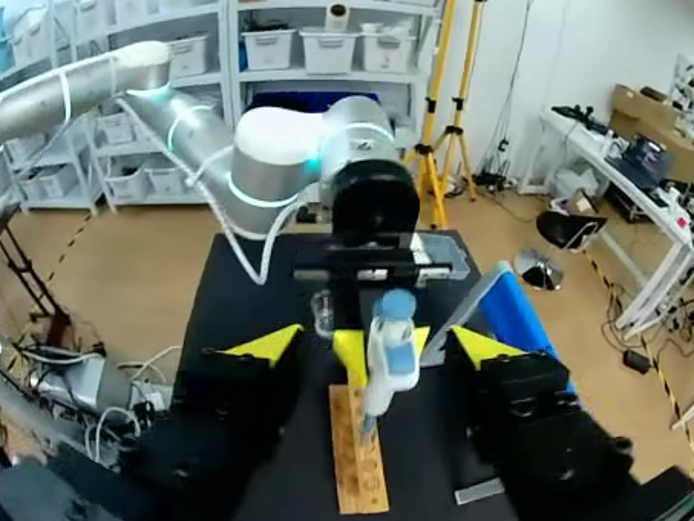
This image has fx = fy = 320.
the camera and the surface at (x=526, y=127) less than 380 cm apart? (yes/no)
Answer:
Yes.
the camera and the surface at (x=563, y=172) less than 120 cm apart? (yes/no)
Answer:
No.
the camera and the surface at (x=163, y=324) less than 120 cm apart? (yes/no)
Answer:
No.
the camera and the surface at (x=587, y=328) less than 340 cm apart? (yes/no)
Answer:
Yes.
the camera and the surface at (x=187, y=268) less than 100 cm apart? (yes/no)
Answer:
No.
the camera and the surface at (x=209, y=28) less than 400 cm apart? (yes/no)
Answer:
Yes.
